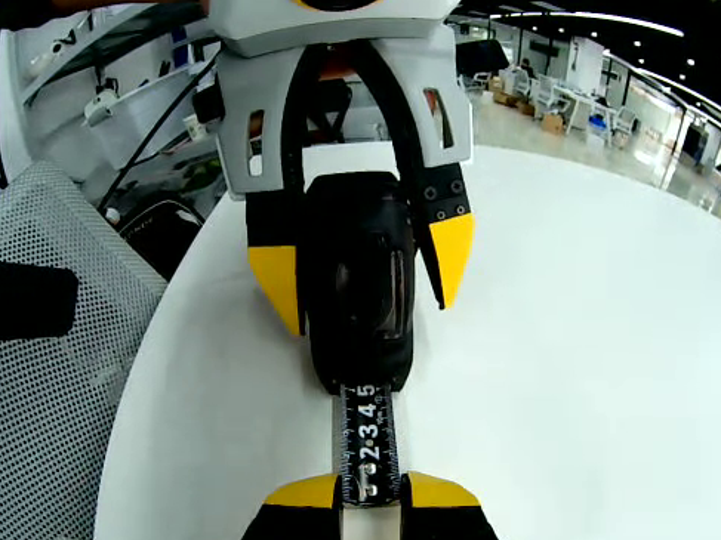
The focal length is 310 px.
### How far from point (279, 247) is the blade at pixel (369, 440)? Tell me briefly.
roughly 8.9 centimetres

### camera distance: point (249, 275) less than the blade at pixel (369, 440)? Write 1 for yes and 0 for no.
0

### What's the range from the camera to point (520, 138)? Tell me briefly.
Roughly 270.0 centimetres.

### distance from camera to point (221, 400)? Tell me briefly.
Approximately 15.1 centimetres.

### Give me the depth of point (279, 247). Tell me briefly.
I'd say 13.0 centimetres.

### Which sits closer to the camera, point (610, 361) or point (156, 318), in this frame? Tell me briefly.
Point (610, 361) is nearer.

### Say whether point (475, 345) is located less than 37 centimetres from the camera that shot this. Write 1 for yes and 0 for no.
1

